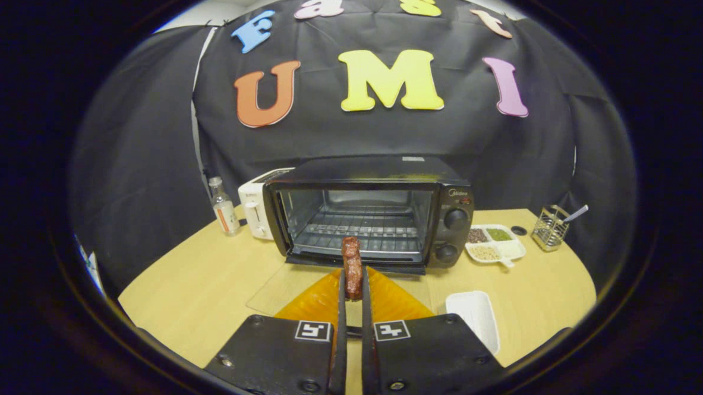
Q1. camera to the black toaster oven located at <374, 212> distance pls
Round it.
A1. 49 centimeters

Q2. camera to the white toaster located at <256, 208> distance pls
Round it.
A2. 41 centimeters

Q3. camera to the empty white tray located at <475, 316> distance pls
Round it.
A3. 16 centimeters

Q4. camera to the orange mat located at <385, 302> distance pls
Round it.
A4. 9 centimeters

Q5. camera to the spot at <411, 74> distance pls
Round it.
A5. 50 centimeters

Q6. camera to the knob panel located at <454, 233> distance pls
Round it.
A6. 26 centimeters

